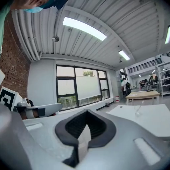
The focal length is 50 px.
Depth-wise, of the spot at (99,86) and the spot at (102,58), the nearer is the spot at (102,58).
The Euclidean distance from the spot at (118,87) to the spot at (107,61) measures 1.98 m.
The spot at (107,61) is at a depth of 2.97 m.
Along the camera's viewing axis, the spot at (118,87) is 3.06 m out.
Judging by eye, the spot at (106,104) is 2.78 m from the camera.
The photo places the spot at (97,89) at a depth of 3.15 m.
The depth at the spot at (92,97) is 2.90 m.
